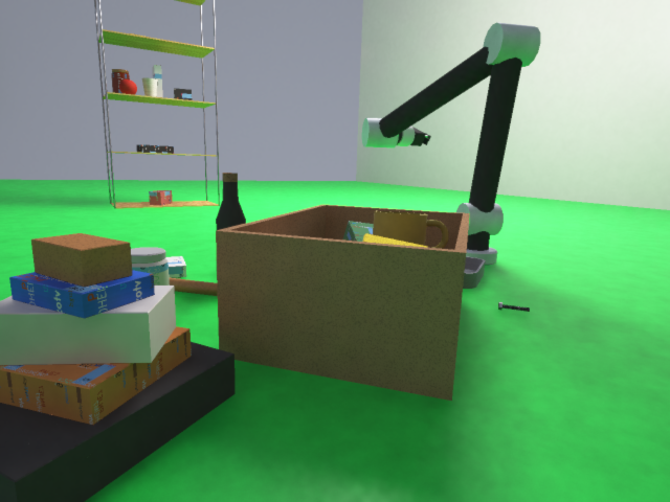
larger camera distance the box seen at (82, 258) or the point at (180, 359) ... point at (180, 359)
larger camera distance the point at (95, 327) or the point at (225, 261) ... point at (225, 261)
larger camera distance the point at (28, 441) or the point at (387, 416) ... point at (387, 416)
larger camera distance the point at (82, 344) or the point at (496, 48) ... point at (496, 48)
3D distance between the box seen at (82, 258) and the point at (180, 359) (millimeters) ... 146
